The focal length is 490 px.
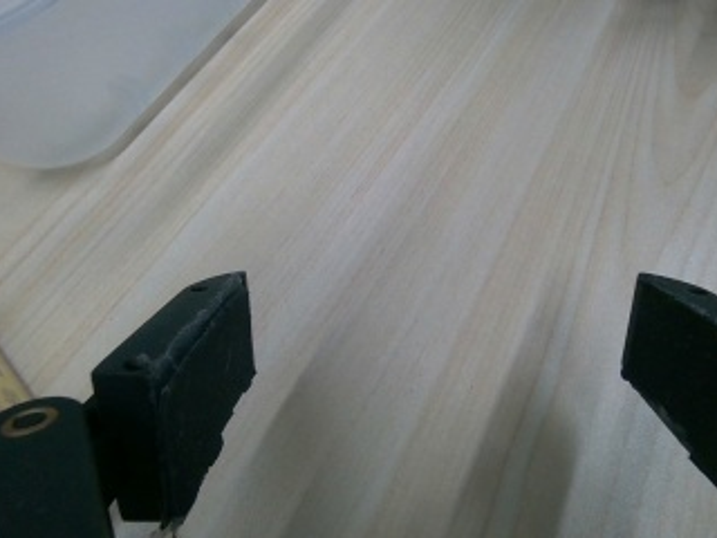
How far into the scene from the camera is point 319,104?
16.4cm

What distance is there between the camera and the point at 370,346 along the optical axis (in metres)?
0.124

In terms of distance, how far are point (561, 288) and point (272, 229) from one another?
8.3 cm

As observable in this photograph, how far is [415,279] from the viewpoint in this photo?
0.133m

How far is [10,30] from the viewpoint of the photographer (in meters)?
0.106

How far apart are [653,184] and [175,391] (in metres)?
0.147

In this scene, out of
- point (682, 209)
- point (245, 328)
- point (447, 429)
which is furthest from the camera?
point (682, 209)

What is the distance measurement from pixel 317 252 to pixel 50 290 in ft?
0.233

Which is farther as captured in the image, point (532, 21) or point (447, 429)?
point (532, 21)

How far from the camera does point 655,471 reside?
107 mm

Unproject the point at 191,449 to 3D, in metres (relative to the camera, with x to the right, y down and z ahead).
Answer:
(-0.024, 0.026, 0.073)

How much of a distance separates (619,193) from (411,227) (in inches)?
2.61

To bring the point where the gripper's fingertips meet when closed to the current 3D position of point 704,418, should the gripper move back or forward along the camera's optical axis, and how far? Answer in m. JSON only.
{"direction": "back", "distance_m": 0.039}

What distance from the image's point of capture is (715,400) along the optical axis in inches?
2.74

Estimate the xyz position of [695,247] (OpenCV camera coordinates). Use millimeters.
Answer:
(99, -6, 134)

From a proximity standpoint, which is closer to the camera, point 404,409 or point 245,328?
point 245,328

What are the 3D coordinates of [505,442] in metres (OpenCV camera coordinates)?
(0.035, 0.041, 0.111)

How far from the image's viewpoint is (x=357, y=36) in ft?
0.592

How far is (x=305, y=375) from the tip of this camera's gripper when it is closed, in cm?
3.9

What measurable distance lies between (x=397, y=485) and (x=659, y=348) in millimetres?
62

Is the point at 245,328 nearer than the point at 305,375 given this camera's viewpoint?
Yes

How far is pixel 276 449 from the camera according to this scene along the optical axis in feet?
0.372

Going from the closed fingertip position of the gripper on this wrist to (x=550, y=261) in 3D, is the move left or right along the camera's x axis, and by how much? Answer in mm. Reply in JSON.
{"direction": "right", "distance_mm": 35}

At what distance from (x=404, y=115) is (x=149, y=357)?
12.2 centimetres

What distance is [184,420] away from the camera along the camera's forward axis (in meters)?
0.071

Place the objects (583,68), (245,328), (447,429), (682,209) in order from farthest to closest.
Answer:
(583,68) → (682,209) → (447,429) → (245,328)

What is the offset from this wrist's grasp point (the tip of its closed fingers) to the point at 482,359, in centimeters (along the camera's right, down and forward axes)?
(1.3, 1.7, 1.0)
